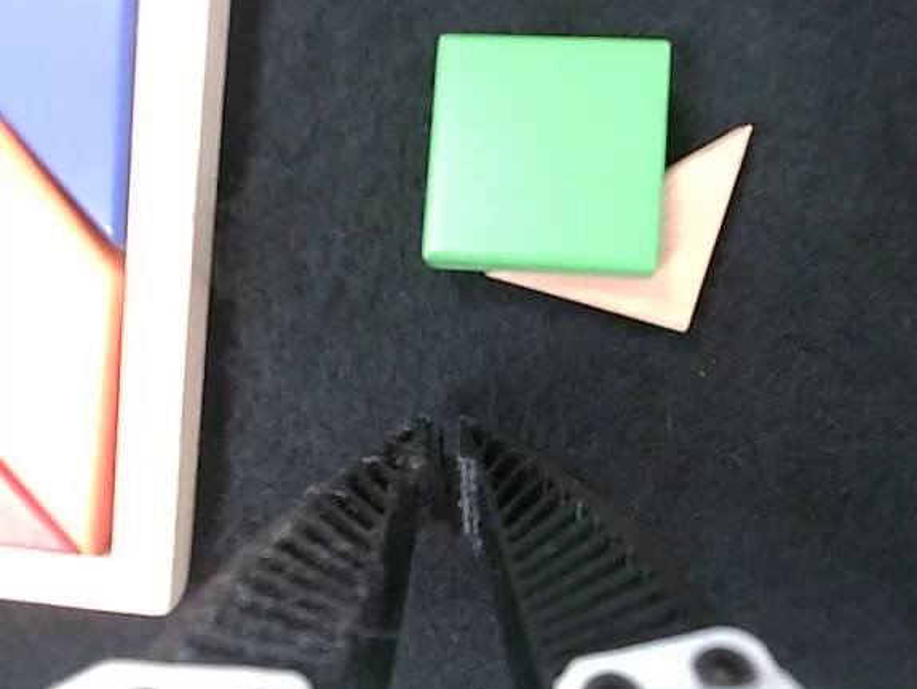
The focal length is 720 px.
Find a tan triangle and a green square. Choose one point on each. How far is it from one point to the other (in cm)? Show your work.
Tan triangle: at (700, 181), depth ≈ 11.6 cm
Green square: at (548, 138), depth ≈ 10.7 cm
Gap in the image plane ≈ 2.5 cm
Depth gap = 11.6 - 10.7 = 0.9 cm
Straight-line distance = √(gap in the image plane² + depth gap²) = √(2.5² + 0.9²) = 2.7 cm
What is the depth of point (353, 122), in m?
0.119
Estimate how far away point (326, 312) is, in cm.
12.4
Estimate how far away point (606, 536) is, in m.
0.098
